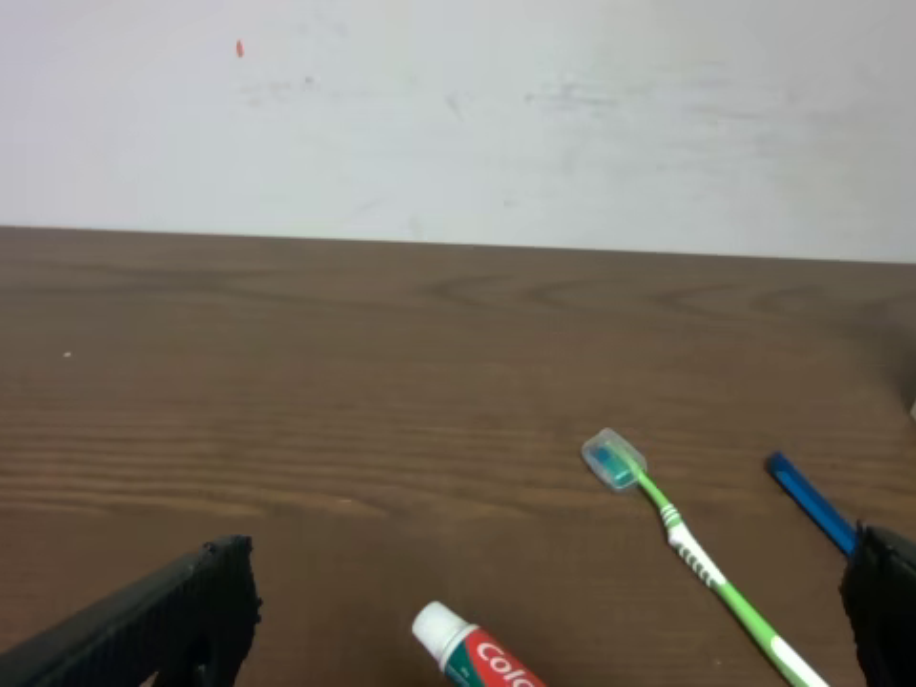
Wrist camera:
What two moves in the plane normal to the approach direction would put the TCP in line with the red-and-teal toothpaste tube?
3.4 centimeters to the left and 13.6 centimeters down.
Side of the toothbrush at x=617, y=464 with respect to the end effector: left or right?
The toothbrush at x=617, y=464? right.
Along the gripper's pointing direction, how far is the fingertip plane from the red-and-teal toothpaste tube?
About 9.7 centimeters along the axis.
